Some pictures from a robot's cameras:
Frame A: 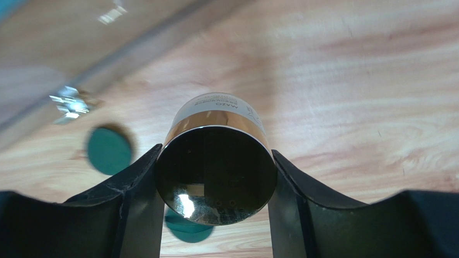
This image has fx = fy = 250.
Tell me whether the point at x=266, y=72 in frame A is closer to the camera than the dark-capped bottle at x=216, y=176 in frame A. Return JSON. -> {"estimate": false}
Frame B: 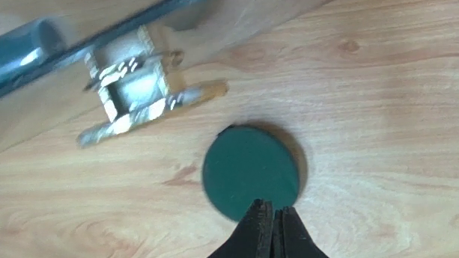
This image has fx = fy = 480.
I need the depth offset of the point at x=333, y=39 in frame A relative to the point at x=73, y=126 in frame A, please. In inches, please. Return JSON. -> {"estimate_in": -2.0}
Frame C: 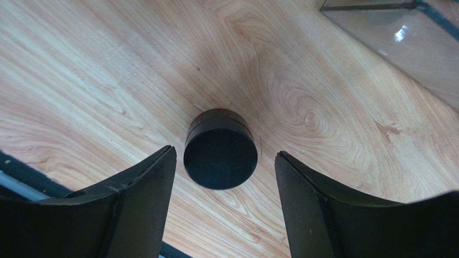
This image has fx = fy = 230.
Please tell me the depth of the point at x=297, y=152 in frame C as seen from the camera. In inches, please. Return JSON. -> {"estimate_in": 7.1}
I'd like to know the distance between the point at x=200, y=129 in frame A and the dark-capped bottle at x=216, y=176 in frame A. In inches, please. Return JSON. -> {"estimate_in": 0.9}
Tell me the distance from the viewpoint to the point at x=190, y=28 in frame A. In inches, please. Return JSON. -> {"estimate_in": 8.3}
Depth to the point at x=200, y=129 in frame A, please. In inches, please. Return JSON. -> {"estimate_in": 4.0}
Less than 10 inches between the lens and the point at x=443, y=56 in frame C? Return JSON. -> {"estimate": true}
